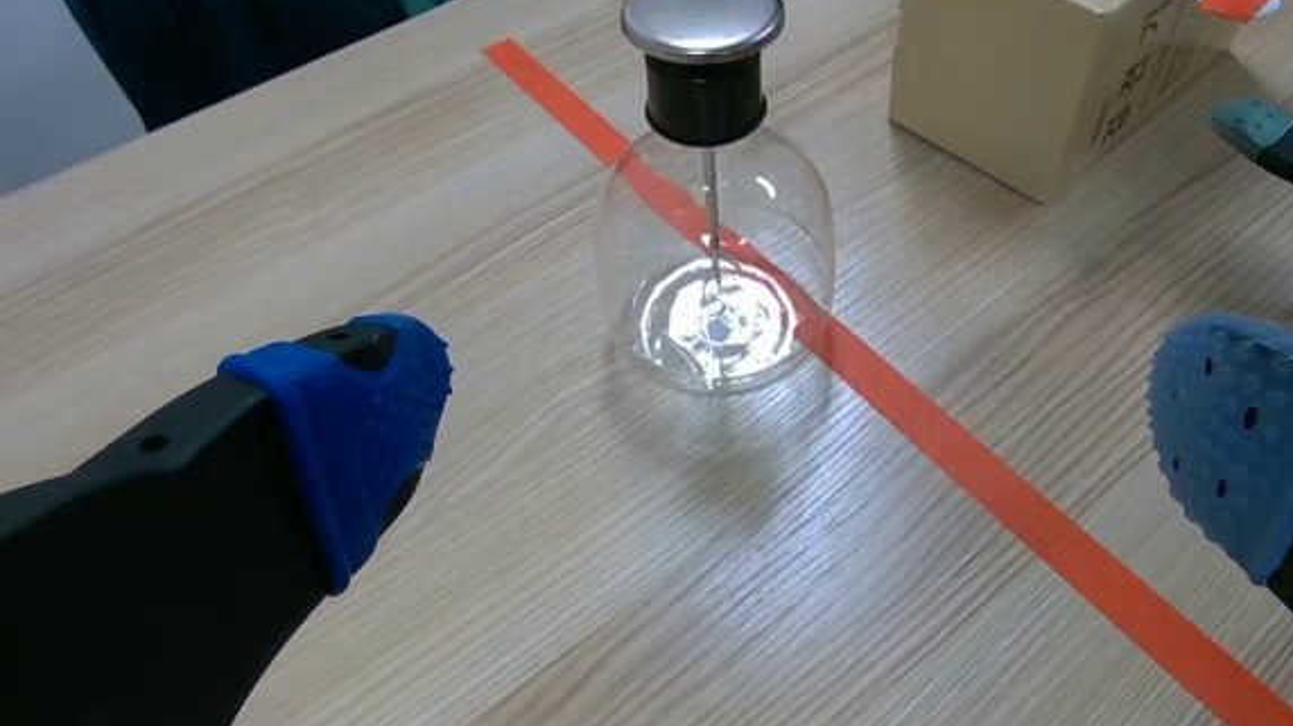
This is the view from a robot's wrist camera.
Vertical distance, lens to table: 30.2 centimeters.
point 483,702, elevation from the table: 0.0 centimeters.
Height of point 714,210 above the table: 8.3 centimeters.
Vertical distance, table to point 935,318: 0.0 centimeters.
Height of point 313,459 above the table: 22.7 centimeters.
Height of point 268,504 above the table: 22.8 centimeters.
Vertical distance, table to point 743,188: 8.9 centimeters.
